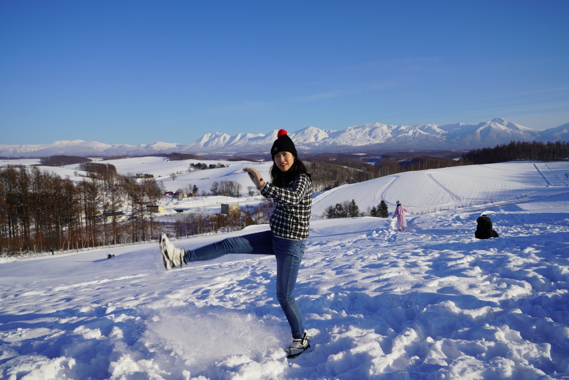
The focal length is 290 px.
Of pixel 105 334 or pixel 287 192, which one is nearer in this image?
pixel 287 192

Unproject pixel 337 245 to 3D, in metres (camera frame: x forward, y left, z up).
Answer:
(11.66, -2.14, -2.23)

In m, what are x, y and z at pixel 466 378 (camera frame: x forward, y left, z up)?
(2.31, -1.46, -1.51)

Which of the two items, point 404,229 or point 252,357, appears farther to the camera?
point 404,229

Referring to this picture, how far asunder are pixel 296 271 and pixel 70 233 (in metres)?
39.5

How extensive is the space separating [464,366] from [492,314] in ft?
4.17

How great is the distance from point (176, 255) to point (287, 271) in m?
1.22

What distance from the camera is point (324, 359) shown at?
9.16 ft

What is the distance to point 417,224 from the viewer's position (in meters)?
15.1

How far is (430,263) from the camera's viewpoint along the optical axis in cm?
601

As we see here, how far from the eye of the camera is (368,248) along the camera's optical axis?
990 cm

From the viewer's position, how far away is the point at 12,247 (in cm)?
2728

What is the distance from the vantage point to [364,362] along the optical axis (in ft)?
8.74

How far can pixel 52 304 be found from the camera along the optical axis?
553 cm

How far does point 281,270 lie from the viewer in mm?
2818

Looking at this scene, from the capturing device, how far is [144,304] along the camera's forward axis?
4.69 metres

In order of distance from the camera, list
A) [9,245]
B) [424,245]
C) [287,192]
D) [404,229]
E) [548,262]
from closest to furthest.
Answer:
[287,192] < [548,262] < [424,245] < [404,229] < [9,245]

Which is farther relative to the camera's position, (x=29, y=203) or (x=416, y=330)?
(x=29, y=203)

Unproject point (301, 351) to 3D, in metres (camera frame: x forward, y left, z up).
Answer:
(2.88, -0.17, -1.62)

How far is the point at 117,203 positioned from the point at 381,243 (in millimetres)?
34338

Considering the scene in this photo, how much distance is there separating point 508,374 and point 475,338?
57cm

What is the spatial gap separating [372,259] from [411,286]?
2.99 meters

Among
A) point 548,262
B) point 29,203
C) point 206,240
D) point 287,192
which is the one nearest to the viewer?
point 287,192
